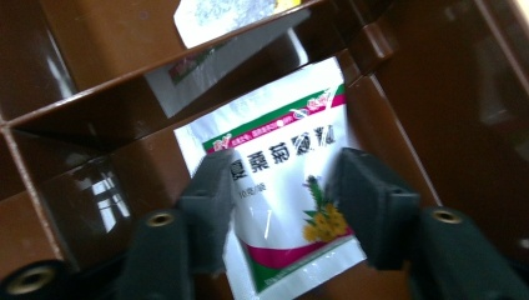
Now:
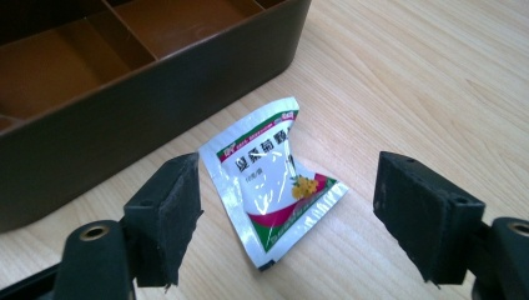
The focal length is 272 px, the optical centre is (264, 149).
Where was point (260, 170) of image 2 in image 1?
moved
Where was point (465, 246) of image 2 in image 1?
on the gripper
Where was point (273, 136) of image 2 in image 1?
moved
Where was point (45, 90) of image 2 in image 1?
out of view
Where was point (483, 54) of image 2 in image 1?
out of view
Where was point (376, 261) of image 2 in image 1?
out of view
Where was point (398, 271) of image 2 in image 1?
out of view
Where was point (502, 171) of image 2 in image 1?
out of view
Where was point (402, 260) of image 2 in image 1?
out of view
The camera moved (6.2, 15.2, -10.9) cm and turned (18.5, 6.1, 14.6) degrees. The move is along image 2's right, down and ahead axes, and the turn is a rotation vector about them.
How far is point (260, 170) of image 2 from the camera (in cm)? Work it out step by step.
Match in image 1: it moved, so can't triangulate
Estimated depth ~ 15.4 cm
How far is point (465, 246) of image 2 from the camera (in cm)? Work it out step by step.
Match in image 1: it moves with the camera, so can't triangulate
Estimated depth ~ 6.5 cm
